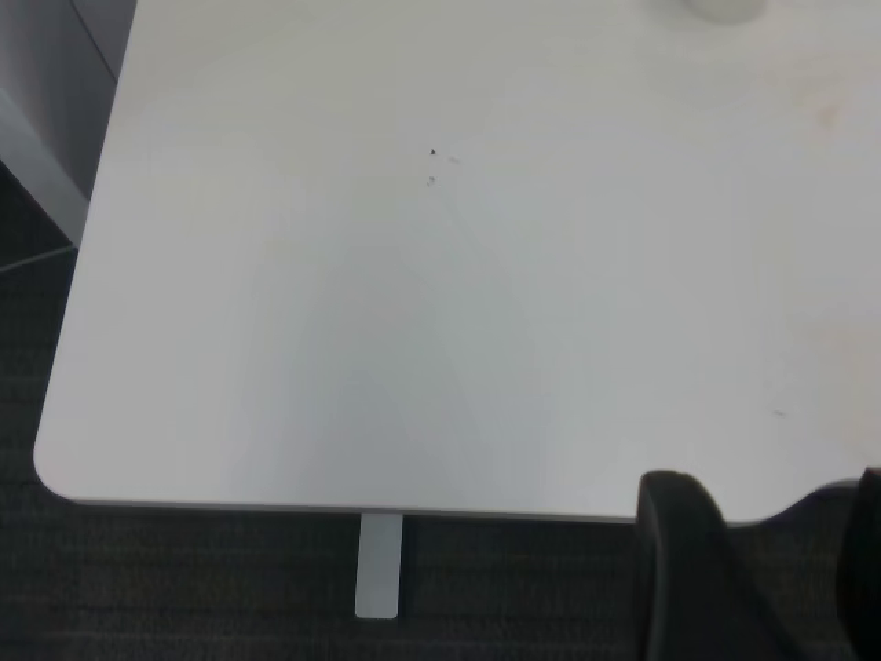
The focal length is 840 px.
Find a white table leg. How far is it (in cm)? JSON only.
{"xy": [377, 584], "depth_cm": 127.9}
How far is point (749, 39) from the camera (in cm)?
59.2
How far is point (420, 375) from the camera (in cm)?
50.0
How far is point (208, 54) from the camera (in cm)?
59.8
